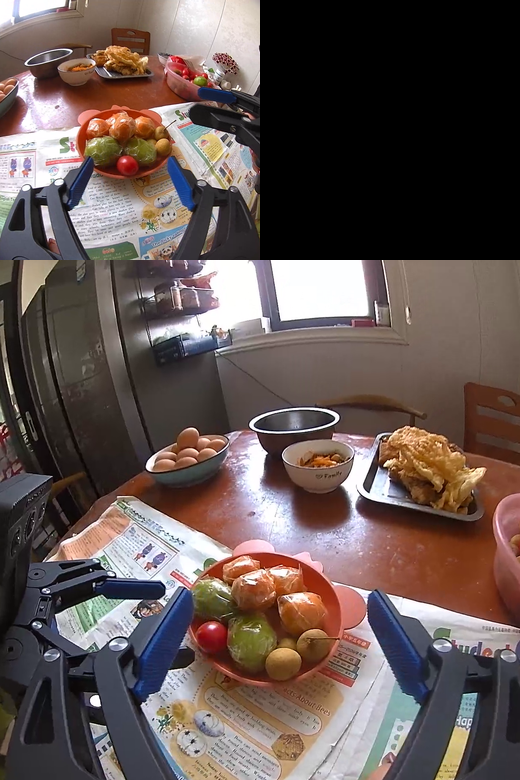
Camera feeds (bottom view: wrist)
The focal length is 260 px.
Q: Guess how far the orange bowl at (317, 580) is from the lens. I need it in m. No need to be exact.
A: The depth is 0.25 metres.
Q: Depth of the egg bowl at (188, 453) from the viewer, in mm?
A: About 506 millimetres from the camera.
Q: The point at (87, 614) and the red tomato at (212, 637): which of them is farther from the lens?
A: The point at (87, 614) sits farther back.
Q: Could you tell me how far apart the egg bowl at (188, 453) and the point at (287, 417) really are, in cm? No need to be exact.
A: The distance is about 25 centimetres.
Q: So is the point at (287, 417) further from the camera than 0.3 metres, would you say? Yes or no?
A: yes
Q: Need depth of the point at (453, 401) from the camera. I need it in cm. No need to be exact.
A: That's 82 centimetres.
